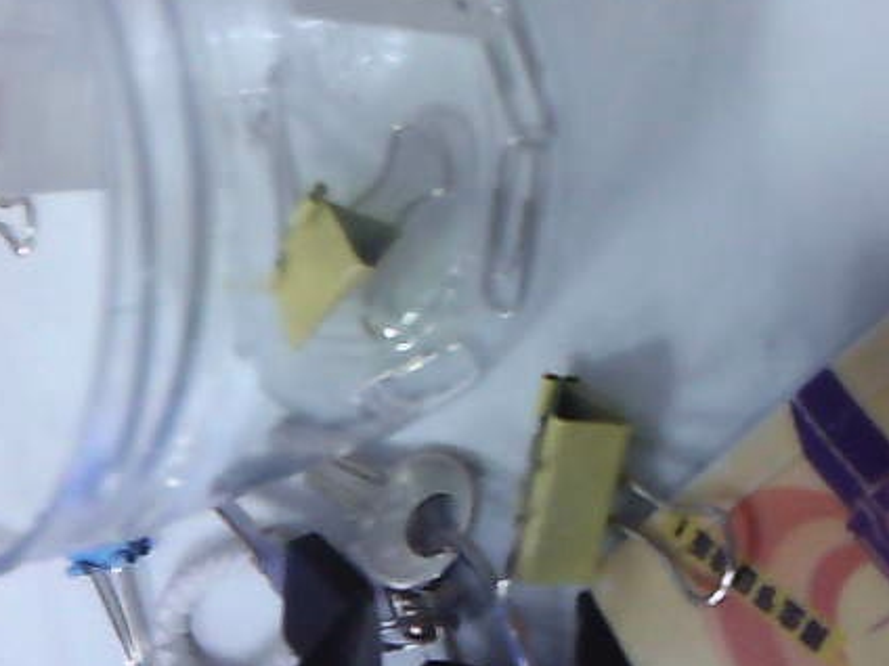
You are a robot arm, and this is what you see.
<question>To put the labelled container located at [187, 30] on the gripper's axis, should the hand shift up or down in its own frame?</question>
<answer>Up.</answer>
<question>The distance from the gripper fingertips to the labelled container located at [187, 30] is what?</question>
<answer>0.064 m.</answer>
